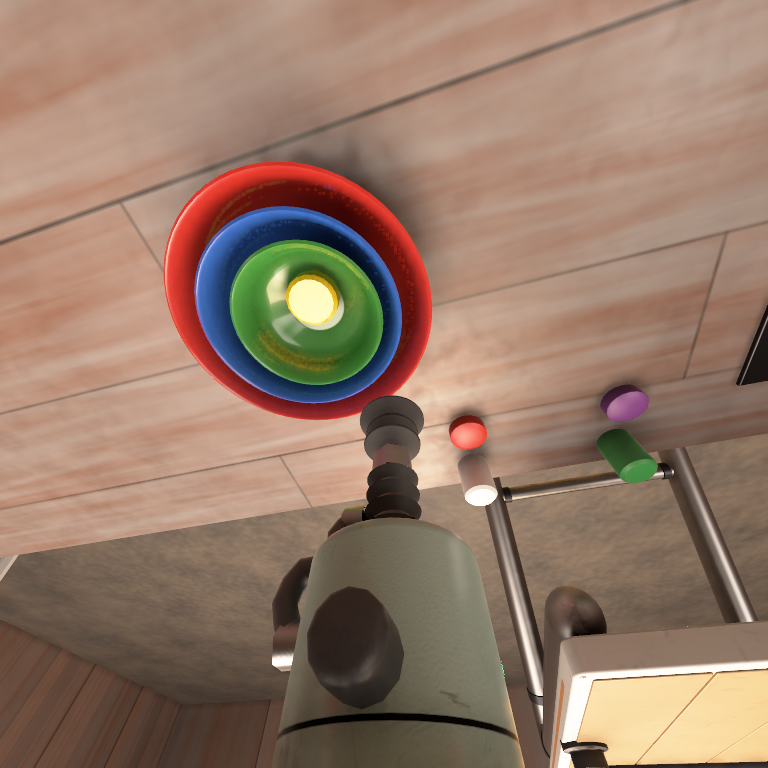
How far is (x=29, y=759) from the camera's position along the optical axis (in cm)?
254.7

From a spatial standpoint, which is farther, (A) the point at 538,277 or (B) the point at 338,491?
(B) the point at 338,491

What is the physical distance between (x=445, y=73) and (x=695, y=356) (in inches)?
12.95

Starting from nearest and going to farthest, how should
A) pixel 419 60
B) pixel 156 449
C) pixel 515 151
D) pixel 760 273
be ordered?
pixel 419 60 < pixel 515 151 < pixel 760 273 < pixel 156 449

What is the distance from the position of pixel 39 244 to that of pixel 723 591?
1184 millimetres

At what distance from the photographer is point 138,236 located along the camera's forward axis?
25.4 cm

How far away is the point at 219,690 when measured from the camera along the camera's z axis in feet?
11.59

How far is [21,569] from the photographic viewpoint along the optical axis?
6.919 ft

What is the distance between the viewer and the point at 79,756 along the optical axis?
9.329 feet

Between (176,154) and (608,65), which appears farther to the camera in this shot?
(176,154)

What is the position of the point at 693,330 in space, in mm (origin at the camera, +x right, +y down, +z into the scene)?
(284, -49, 292)

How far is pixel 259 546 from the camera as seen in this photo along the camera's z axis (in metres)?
1.92

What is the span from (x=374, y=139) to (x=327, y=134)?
0.03m

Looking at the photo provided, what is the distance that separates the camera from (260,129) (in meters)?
0.22

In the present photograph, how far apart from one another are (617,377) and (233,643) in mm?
3679

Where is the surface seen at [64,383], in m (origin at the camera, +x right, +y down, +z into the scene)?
(-0.334, -0.001, 0.333)

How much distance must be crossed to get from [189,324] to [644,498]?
2126 mm

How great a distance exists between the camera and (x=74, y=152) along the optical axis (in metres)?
0.22

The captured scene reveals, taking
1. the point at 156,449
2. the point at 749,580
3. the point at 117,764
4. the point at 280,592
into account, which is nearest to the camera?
the point at 280,592

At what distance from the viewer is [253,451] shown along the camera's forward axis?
0.39m

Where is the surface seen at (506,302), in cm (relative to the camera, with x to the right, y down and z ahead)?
(10.8, -7.2, 28.0)

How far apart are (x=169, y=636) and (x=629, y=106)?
12.941ft

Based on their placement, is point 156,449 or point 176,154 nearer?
point 176,154
